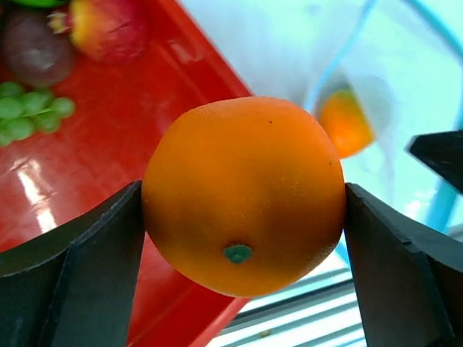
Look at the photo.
A graduated filter darkens the photo progressively toward its top edge. Which of the red fruit @ (103, 21) or the orange @ (244, 199) gets darkened more? Format: JSON
Answer: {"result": "the red fruit"}
To touch the red fruit @ (103, 21), would the camera have to travel farther than the orange @ (244, 199) is from it? Format: JSON
Answer: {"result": "yes"}
Passing an item from the spot of the red fruit @ (103, 21) to the spot of the orange @ (244, 199), which image direction does it move: left or right? Format: JSON
Answer: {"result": "right"}
If I poke the left side of the red fruit @ (103, 21), as seen in the image, does it move closer to the orange @ (244, 199)? Format: JSON
Answer: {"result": "yes"}
